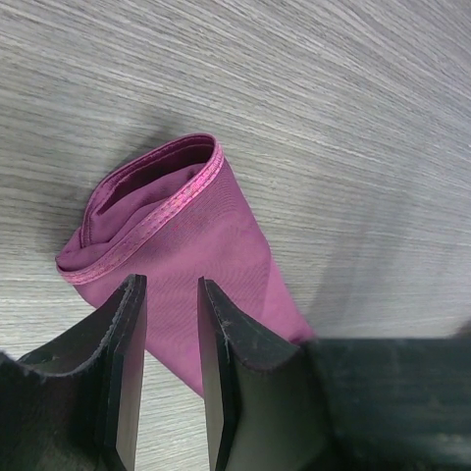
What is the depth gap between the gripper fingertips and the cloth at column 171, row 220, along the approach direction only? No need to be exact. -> 0.03 m.
